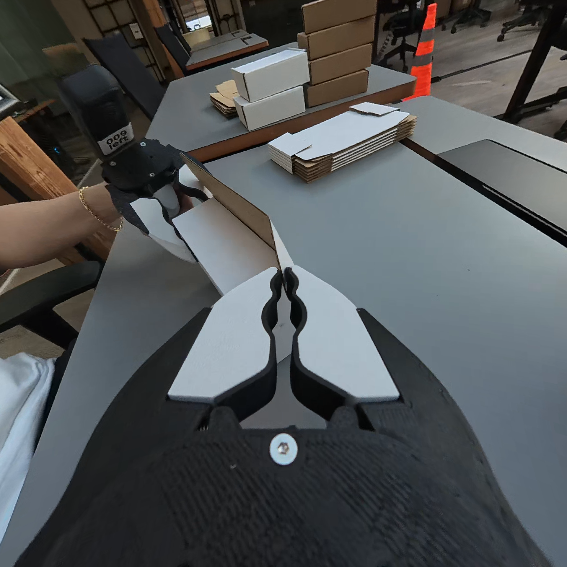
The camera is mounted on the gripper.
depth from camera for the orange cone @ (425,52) Maybe 166.2 cm.
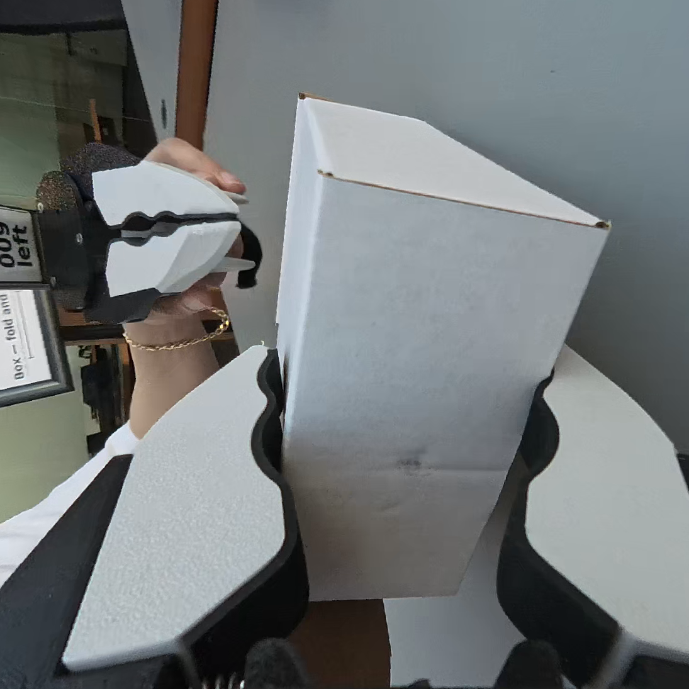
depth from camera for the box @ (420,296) Maybe 9.2 cm.
